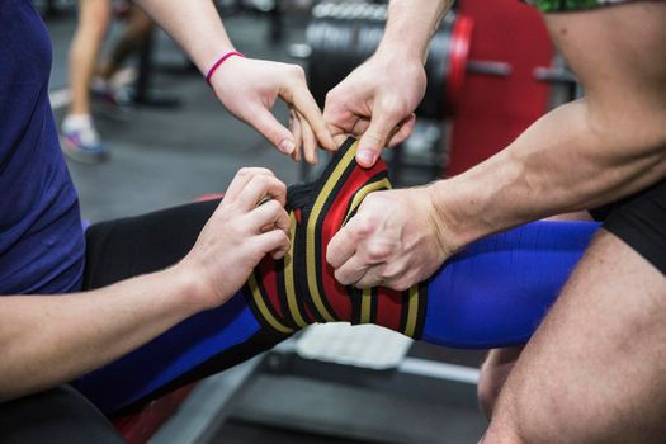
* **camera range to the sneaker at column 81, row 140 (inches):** 163.2
